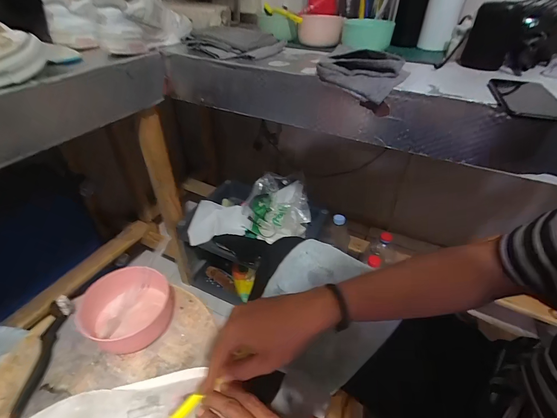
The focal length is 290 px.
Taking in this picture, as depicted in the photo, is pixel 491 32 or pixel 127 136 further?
pixel 127 136

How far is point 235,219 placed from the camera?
92.6 centimetres

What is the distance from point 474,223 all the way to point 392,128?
781 millimetres

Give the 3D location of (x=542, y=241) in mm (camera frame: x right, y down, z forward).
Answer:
(269, 33, 299)

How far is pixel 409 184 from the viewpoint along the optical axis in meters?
1.037

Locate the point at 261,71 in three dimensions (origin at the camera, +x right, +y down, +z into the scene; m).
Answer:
(-0.033, -0.264, 0.565)

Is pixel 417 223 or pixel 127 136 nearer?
pixel 127 136

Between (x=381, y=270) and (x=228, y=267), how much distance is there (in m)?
0.805

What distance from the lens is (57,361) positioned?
386 mm

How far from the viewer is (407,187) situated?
104.7cm

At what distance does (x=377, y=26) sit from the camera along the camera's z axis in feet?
2.079

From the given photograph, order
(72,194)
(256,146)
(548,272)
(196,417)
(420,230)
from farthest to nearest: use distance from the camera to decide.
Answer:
(256,146) > (420,230) > (72,194) > (196,417) > (548,272)

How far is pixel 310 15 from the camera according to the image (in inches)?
26.91

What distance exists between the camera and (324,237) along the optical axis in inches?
36.45

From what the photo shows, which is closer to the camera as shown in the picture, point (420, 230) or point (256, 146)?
point (420, 230)

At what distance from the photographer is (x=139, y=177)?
1081mm

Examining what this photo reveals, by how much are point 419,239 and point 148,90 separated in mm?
1089

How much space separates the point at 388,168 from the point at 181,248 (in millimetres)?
766

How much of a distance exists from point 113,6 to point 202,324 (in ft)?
1.943

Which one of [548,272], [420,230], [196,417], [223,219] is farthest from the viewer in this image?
[420,230]

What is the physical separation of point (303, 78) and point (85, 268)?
0.845 m

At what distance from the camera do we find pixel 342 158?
1.256 m

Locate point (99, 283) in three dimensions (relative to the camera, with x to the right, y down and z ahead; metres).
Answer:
(-0.264, 0.110, 0.434)
